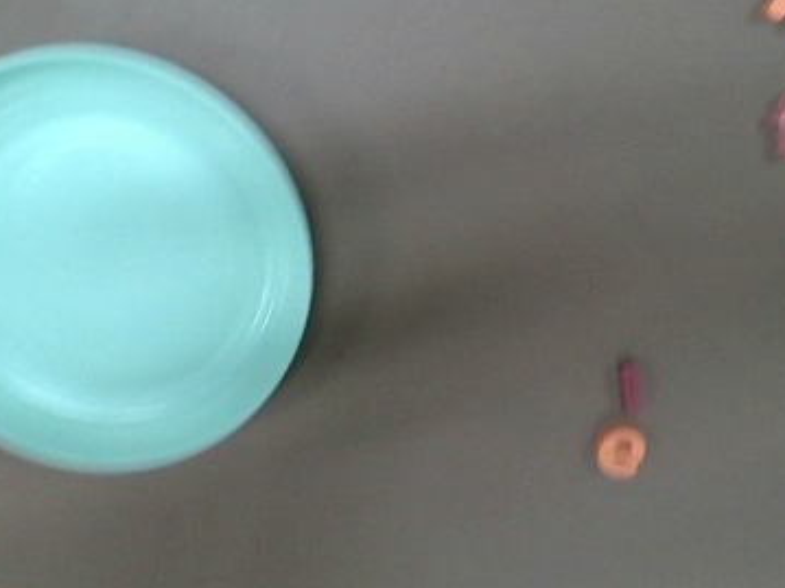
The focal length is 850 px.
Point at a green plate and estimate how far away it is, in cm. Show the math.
Position in the image: (92, 261)
Opposite edges: (91, 46), (91, 471)
Span in pixels = 471 - 46 = 425 px
Actual span: about 19.9 cm
Depth = focal length * actual span / span in pixels = 850 * 19.9 / 425 = 39.8 cm
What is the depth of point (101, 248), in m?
0.401
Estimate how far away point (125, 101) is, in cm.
37.7
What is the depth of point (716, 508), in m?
0.462
